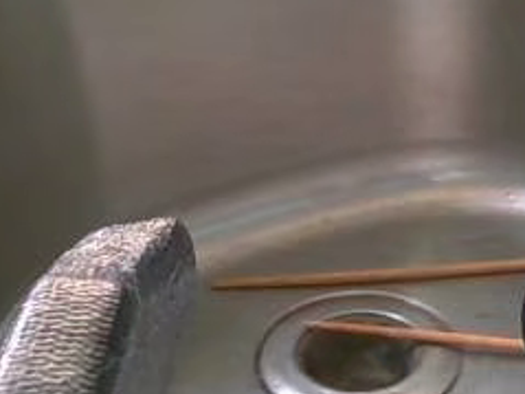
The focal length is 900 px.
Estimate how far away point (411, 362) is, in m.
0.45
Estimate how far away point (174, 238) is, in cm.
9.5
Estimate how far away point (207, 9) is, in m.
0.49
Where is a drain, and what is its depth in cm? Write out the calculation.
Pixel: (321, 373)
Opposite edges: (258, 358), (460, 358)
Size in the image = 460 - 258 = 202 px
Actual size: about 10.1 cm
Depth = focal length * actual size / size in the image = 900 * 10.1 / 202 = 45.0 cm
